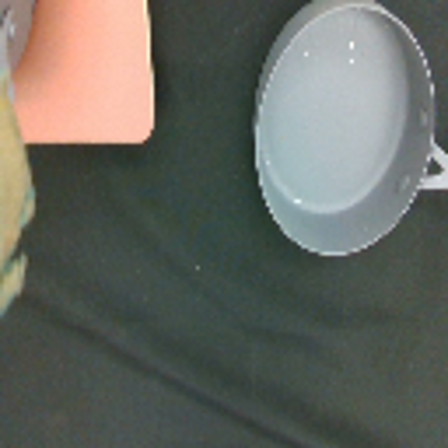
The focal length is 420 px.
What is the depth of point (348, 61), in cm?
29.0
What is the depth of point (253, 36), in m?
0.286
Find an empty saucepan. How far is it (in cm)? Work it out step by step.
Pixel: (341, 124)
Opposite edges: (257, 127), (432, 127)
Size in pixels = 432 − 257 = 175 px
Actual size ≈ 11.6 cm
Distance from the camera = focal length × actual size / size in pixels = 420 × 11.6 / 175 = 27.8 cm
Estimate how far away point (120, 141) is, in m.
0.273
